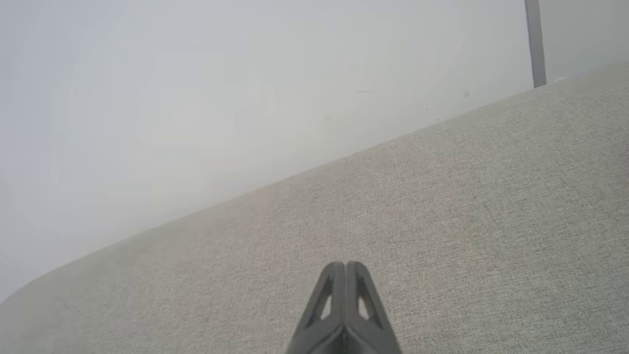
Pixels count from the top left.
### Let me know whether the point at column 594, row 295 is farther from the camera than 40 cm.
no

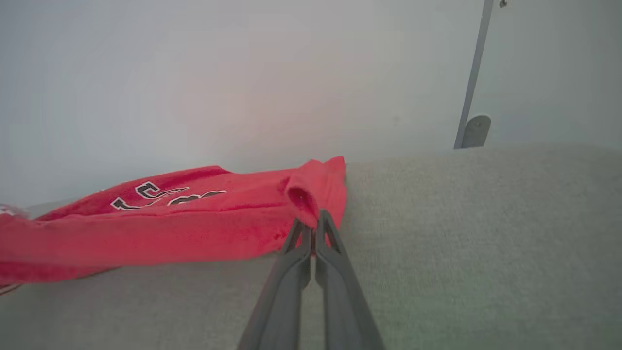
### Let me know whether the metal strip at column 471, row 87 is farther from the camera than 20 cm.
yes

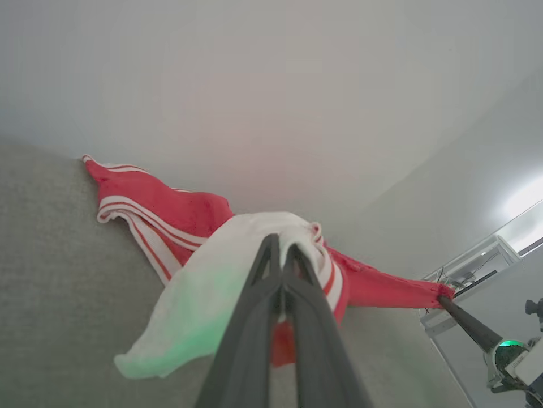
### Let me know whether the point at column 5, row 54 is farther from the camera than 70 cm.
no

